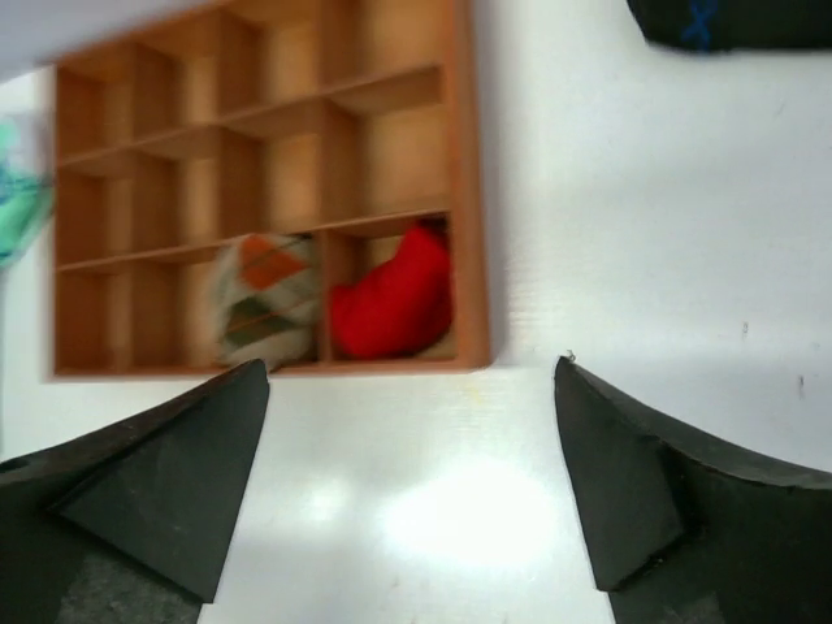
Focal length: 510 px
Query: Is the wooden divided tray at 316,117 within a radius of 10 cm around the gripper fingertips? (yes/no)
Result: no
